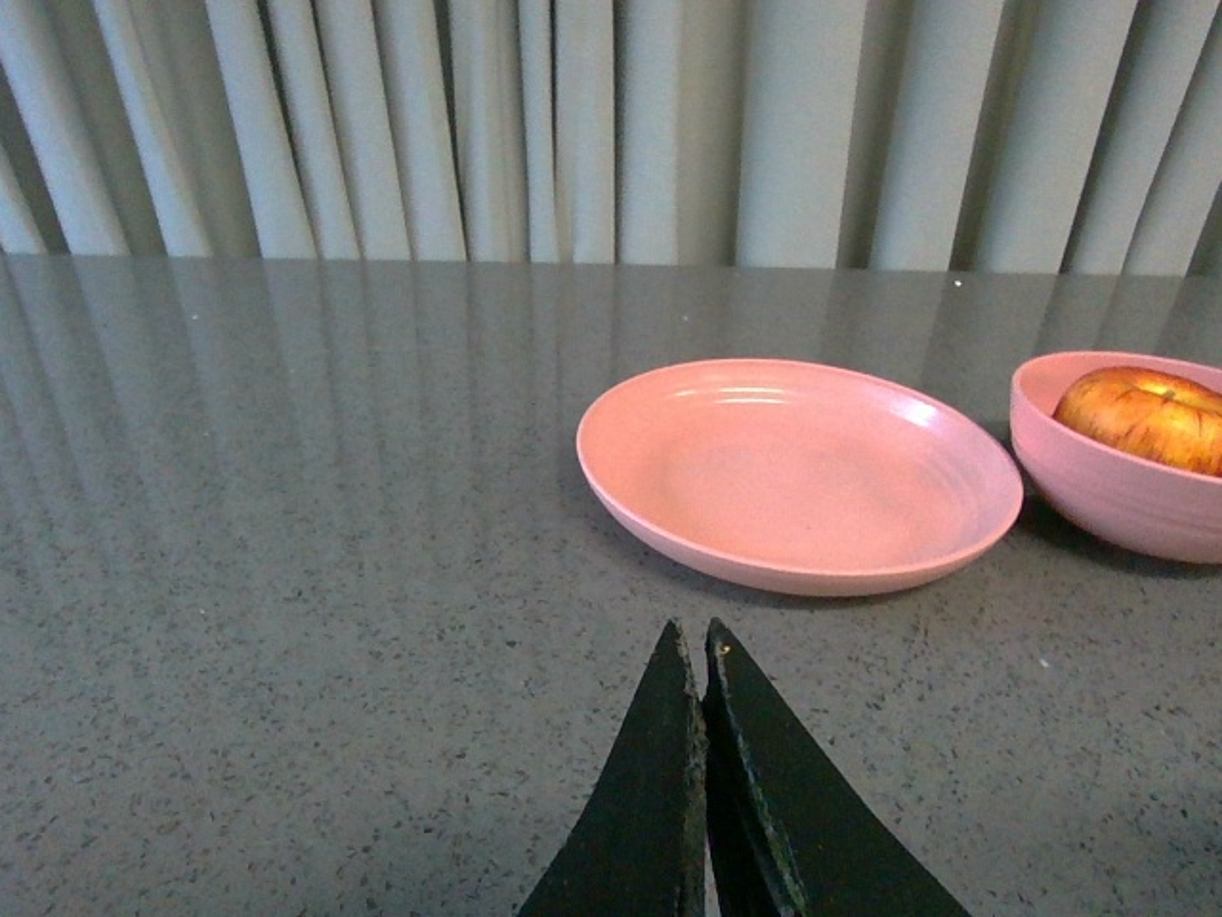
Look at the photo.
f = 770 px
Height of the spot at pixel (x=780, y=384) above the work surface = 2.3 cm
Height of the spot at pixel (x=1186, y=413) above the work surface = 6.6 cm
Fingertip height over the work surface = 12.2 cm
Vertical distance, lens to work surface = 19.0 cm
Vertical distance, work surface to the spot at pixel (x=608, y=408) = 2.7 cm
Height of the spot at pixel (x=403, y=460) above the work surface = 0.0 cm
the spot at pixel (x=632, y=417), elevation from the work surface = 1.9 cm
